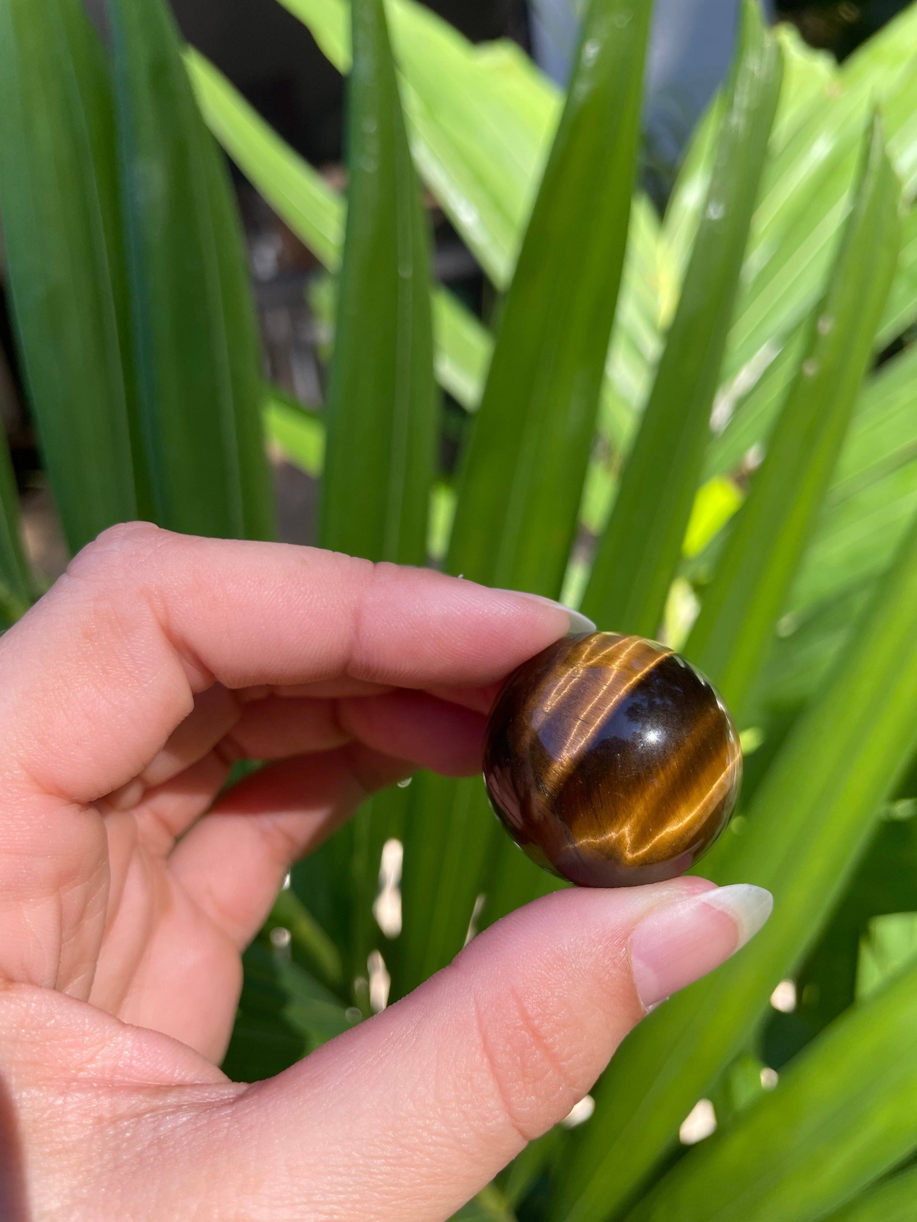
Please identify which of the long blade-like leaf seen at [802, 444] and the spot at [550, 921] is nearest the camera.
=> the spot at [550, 921]
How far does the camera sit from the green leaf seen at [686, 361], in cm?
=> 28.1cm
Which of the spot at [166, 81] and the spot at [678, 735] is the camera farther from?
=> the spot at [166, 81]
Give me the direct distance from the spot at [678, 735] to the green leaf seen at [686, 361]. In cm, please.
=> 9.5cm
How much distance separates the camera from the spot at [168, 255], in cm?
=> 27.6cm
